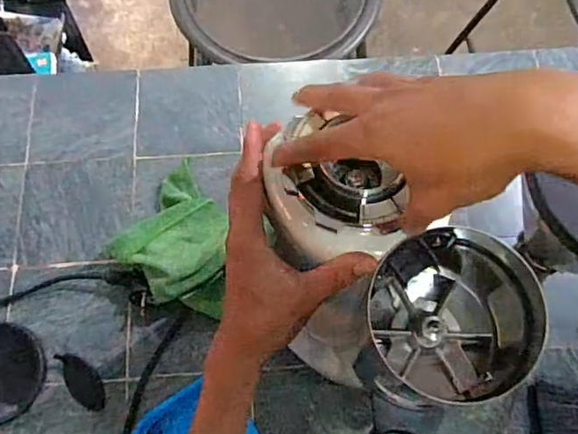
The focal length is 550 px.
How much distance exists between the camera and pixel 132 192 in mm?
771

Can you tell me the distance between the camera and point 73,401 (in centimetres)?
66.3

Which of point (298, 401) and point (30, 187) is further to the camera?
point (30, 187)

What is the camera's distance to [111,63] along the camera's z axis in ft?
6.804

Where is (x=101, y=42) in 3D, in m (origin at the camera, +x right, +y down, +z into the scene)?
(-0.700, -0.649, 2.102)

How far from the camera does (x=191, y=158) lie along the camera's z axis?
0.782 metres

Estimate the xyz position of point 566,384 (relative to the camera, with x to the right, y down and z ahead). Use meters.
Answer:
(0.338, 0.204, 0.653)

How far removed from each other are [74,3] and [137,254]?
70.49 inches

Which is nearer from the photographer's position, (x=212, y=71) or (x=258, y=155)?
(x=258, y=155)

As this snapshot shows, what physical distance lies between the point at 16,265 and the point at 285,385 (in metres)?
0.388

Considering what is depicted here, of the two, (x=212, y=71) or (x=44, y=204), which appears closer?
(x=44, y=204)

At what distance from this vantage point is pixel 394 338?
0.460 meters

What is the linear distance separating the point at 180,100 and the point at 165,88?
31 mm

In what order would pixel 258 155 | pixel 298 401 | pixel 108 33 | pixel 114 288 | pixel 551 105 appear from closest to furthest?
pixel 551 105
pixel 258 155
pixel 298 401
pixel 114 288
pixel 108 33

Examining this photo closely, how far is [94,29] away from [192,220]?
5.595 feet

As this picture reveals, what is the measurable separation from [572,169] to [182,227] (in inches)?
20.41

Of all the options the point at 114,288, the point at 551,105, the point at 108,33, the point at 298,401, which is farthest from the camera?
the point at 108,33

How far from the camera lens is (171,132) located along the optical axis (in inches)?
31.53

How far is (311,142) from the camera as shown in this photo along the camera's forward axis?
13.60 inches

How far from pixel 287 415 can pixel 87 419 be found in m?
0.238

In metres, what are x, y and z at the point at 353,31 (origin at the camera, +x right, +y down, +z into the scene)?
(0.130, -0.374, 1.118)

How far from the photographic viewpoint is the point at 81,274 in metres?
0.725

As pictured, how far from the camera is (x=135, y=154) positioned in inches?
31.04
